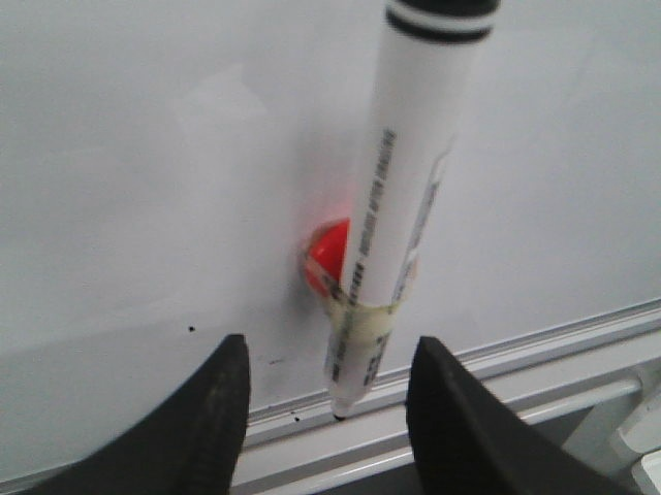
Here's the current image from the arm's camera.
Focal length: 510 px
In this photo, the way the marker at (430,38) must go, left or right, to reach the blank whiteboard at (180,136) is left.
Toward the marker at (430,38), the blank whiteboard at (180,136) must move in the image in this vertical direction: up.
